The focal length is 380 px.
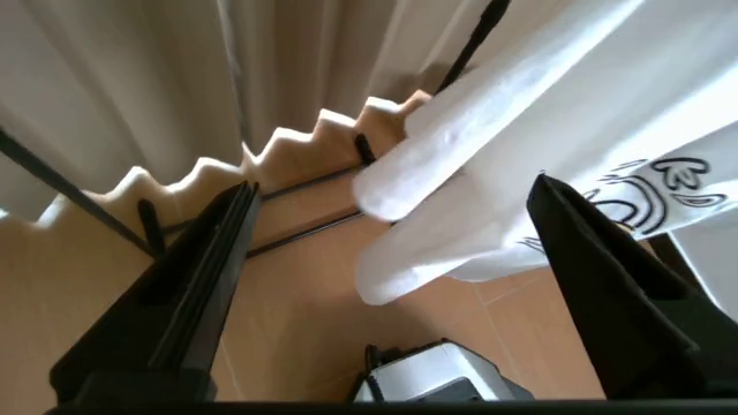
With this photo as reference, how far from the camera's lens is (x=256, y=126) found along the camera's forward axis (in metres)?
1.12

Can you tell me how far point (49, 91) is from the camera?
72.2 cm

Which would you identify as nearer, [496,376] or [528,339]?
[496,376]

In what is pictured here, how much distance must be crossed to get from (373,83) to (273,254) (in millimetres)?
640

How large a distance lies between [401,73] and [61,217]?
3.737ft

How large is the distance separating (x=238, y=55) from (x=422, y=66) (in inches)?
25.18

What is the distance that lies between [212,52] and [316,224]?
620 millimetres

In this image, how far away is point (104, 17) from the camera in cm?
62.6

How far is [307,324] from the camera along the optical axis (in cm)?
114.1

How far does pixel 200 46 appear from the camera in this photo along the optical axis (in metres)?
0.76

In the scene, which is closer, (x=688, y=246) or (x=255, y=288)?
(x=255, y=288)

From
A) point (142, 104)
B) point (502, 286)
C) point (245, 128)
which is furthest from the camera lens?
point (502, 286)

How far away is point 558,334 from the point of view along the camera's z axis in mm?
1279

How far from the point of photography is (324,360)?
3.655 ft

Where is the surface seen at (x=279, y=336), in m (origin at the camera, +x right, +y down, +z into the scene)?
(-0.258, 0.382, 1.115)

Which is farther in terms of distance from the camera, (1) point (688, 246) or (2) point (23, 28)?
(1) point (688, 246)

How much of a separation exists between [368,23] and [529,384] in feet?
3.88

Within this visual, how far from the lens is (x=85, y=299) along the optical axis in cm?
105.1

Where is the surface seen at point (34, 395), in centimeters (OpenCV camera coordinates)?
(-85.4, 48.4, 95.8)

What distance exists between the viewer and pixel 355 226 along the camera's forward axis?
4.206 feet

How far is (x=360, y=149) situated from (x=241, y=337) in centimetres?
73.9

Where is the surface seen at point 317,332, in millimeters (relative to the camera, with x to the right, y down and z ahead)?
(-147, 379, 1139)

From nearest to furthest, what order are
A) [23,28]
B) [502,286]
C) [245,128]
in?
[23,28], [245,128], [502,286]
